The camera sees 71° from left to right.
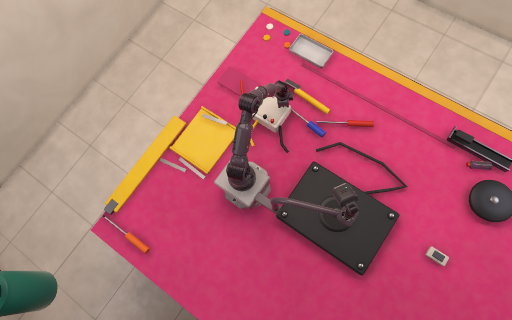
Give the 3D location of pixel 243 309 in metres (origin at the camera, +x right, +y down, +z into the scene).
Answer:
(-0.058, 0.698, 1.688)

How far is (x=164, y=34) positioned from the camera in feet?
10.06

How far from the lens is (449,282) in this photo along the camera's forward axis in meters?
1.63

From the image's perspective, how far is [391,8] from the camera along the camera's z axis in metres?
2.90

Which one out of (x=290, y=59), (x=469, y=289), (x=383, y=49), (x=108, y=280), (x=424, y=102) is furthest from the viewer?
(x=383, y=49)

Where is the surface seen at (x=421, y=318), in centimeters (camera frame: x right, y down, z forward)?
(73.1, 70.0, 159.6)

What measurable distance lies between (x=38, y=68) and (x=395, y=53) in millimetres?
2613

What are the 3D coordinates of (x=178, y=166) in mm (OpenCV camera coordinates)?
(-412, 35, 1923)

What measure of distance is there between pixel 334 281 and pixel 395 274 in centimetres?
27.9

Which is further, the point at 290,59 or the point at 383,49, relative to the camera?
the point at 383,49

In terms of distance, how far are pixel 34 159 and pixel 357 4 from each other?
9.418ft

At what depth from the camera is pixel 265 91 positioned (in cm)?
148.7

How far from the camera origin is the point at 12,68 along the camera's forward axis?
2373 millimetres

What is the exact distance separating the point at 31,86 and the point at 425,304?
278.7cm

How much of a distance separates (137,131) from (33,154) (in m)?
0.86

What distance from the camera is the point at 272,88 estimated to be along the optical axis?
1.54 meters

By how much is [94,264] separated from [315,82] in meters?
1.96

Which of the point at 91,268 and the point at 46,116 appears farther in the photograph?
the point at 46,116

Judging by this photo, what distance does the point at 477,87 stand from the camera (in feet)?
8.62

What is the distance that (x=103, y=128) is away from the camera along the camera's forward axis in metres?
2.87

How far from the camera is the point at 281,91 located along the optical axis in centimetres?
165.3

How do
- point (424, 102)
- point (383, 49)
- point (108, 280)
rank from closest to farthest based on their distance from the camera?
1. point (424, 102)
2. point (108, 280)
3. point (383, 49)

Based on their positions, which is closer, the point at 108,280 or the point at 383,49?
the point at 108,280
